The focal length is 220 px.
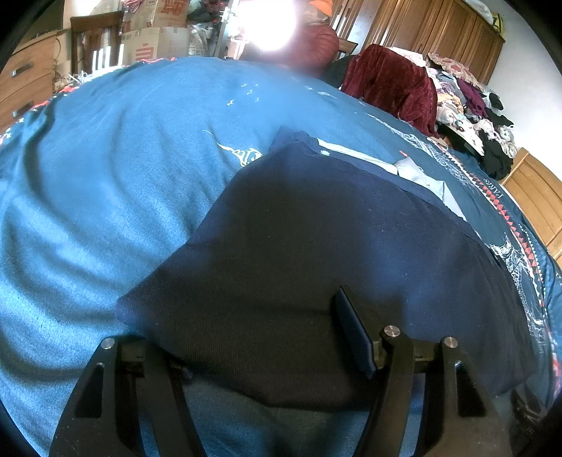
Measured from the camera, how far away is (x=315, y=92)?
0.523 m

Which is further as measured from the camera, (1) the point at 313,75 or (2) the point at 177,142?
(1) the point at 313,75

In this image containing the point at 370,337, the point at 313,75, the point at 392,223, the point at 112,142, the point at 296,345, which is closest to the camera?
the point at 370,337

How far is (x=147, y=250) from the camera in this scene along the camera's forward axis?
3.67 inches

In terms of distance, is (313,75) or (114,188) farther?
(313,75)

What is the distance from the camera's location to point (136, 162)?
127 millimetres

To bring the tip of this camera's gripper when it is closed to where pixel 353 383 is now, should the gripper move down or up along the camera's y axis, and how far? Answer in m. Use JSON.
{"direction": "down", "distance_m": 0.031}

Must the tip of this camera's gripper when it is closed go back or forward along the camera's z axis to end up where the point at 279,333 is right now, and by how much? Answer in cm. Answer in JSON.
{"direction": "back", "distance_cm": 3.3}

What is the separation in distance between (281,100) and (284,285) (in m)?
0.349

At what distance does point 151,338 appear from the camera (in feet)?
0.226

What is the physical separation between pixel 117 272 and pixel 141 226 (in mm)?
30

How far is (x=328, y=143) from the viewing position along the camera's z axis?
0.276 meters

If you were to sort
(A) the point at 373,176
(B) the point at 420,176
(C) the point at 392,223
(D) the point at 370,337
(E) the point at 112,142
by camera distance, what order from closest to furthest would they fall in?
(D) the point at 370,337, (E) the point at 112,142, (C) the point at 392,223, (A) the point at 373,176, (B) the point at 420,176

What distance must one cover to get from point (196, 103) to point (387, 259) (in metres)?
0.285

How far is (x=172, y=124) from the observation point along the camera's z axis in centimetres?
17.8

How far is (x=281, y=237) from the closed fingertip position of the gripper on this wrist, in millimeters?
34

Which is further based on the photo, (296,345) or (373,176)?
(373,176)

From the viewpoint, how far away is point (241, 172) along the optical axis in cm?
16.2

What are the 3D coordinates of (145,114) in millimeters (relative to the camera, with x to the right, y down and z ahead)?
(-146, -130, 175)

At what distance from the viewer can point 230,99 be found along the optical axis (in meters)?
0.276

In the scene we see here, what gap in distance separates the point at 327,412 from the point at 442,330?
125 millimetres

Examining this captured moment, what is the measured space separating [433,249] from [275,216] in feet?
0.560

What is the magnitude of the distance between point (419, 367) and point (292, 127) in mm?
294

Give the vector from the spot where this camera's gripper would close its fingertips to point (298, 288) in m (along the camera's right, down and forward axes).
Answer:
(0.011, -0.004, -0.012)

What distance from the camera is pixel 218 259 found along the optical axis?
0.112 metres

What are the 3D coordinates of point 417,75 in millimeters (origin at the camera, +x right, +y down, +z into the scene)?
(879, -1010, 885)

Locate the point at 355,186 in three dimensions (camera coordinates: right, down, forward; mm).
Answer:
(74, -47, 200)
